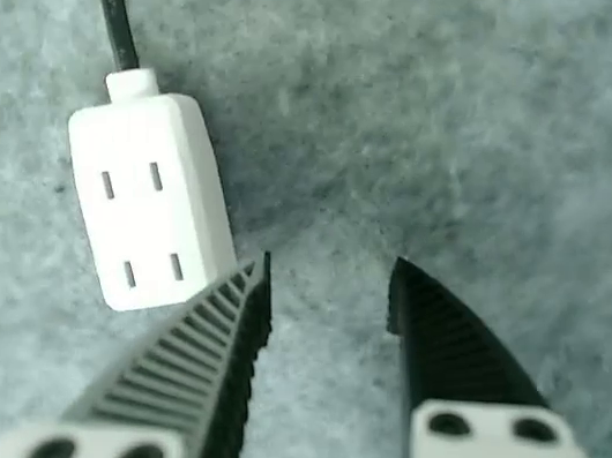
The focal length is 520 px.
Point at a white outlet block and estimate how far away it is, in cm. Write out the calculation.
Location: (150, 201)
Opposite edges: (79, 203), (218, 171)
Size in the image = sqrt((218 - 79)**2 + (203 - 171)**2) = 143 px
Actual size ~ 3.3 cm
Depth = focal length * actual size / size in the image = 520 * 3.3 / 143 = 12.0 cm
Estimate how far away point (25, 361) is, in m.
0.158
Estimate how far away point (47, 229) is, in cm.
15.0
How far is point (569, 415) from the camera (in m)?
0.135
